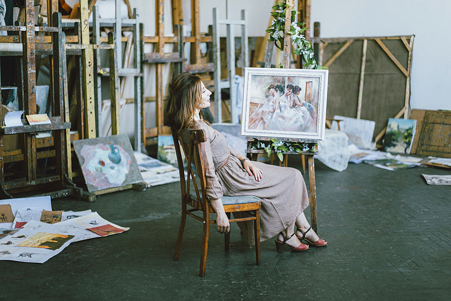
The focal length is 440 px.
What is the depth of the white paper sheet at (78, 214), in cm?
380.4
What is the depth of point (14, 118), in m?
3.871
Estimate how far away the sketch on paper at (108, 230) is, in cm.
347.9
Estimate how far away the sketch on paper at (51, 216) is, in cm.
364.8
